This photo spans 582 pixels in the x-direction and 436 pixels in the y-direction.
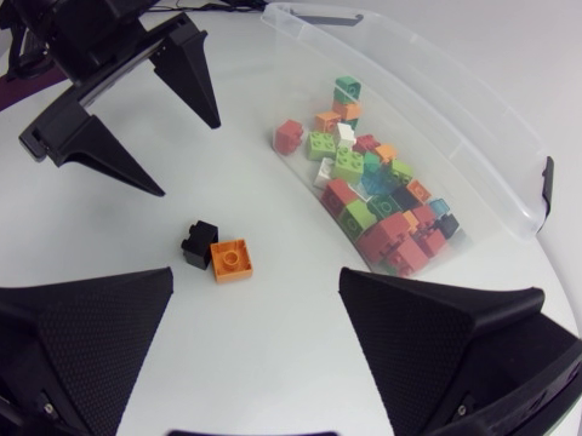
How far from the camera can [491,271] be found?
313mm

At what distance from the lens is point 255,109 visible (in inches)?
15.02

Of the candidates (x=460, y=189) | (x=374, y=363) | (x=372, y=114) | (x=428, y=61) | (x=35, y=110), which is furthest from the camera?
(x=35, y=110)

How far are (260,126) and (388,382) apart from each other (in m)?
0.349

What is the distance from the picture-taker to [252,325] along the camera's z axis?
0.224m

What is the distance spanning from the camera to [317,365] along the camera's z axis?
0.216m

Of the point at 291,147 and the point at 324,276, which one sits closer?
the point at 324,276

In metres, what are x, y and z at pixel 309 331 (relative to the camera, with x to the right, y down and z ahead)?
(0.018, 0.101, 0.232)

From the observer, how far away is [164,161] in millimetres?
298

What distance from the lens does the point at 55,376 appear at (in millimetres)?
33

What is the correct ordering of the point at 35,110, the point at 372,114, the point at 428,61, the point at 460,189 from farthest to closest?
the point at 35,110, the point at 428,61, the point at 372,114, the point at 460,189

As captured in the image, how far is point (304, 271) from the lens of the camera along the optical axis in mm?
262

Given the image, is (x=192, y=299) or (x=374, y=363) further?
(x=192, y=299)

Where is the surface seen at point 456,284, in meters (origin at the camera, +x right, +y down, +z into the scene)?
(0.206, 0.083, 0.291)

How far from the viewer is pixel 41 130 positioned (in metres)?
0.098

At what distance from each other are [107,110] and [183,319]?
0.333 m

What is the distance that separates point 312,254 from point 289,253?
0.023m

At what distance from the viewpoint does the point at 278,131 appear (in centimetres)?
30.9

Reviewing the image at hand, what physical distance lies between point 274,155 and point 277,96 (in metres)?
0.081

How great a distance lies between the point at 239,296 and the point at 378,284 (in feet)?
0.593

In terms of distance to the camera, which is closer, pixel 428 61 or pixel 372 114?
pixel 372 114

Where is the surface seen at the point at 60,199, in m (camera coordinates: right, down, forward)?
(-0.266, -0.019, 0.238)

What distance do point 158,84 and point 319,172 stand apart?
1.052 feet
